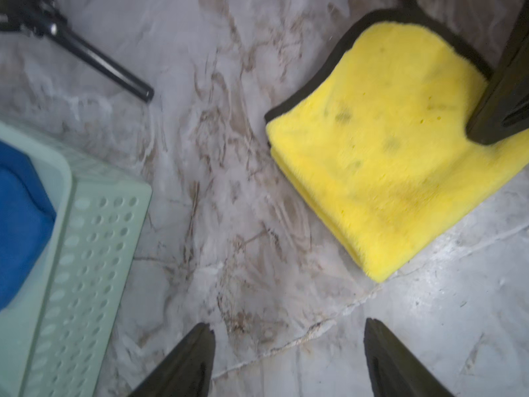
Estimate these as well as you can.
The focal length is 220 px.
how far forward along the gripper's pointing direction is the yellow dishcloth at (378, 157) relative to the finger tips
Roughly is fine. Around 10 centimetres forward.
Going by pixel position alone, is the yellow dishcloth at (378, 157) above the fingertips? Yes.
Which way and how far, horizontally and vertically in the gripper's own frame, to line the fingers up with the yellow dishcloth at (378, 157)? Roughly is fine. In the gripper's frame, pointing the fingers straight at the yellow dishcloth at (378, 157) calls for a shift of 7 centimetres to the right and 4 centimetres up.
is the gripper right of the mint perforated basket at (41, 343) Yes
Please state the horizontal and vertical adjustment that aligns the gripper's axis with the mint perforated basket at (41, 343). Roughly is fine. It's 19 centimetres to the left and 8 centimetres down.
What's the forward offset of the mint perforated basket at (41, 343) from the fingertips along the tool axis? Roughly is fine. 4 centimetres.
